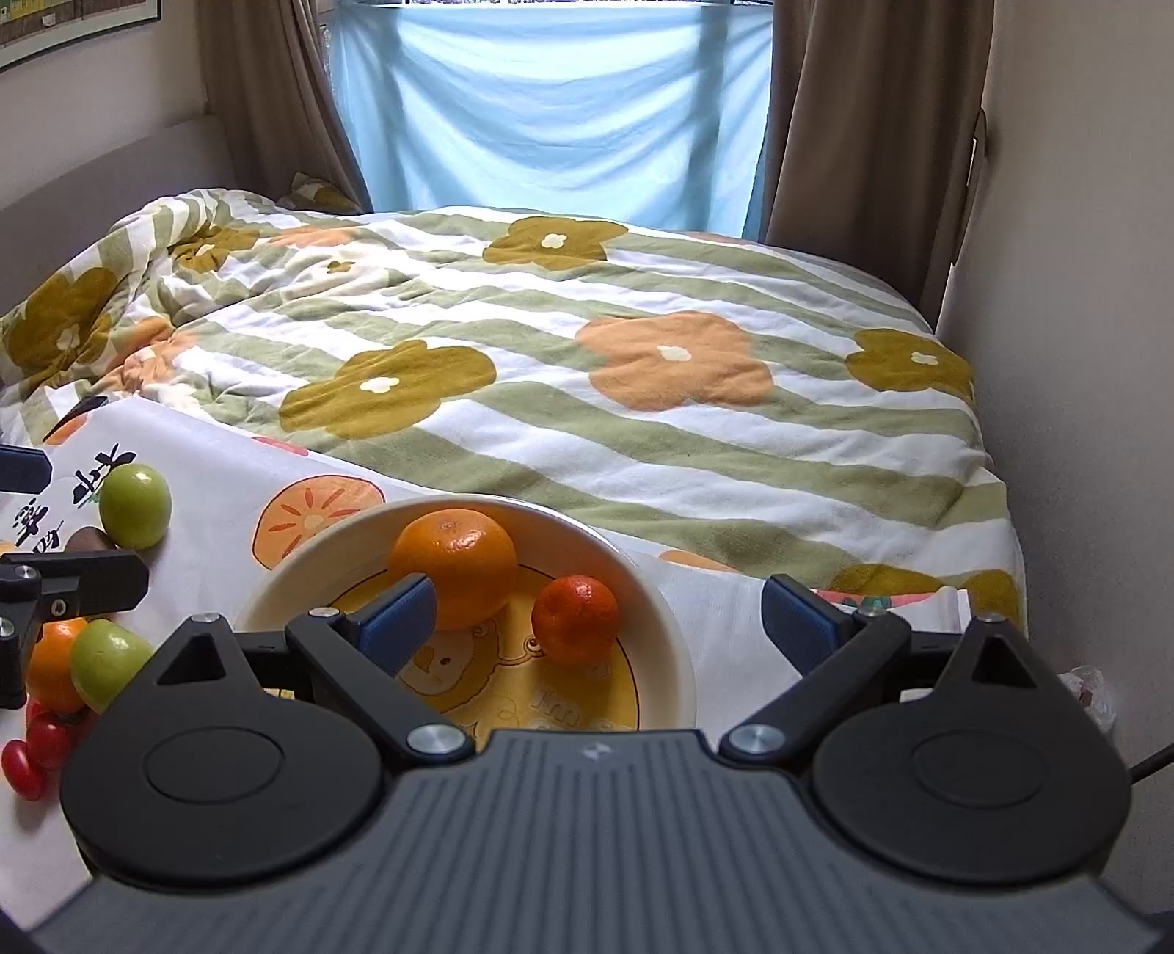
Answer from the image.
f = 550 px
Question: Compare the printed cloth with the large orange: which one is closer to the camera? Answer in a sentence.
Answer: Of the printed cloth and the large orange, the shallower in depth is the large orange.

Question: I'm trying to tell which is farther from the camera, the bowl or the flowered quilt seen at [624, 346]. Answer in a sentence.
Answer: From the camera's viewpoint, the farther of the bowl and the flowered quilt is the flowered quilt.

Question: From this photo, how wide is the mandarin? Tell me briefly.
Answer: Width-wise, the mandarin comes in at 1.5 inches.

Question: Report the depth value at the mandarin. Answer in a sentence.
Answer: The estimated depth of the mandarin from the camera is 8.6 inches.

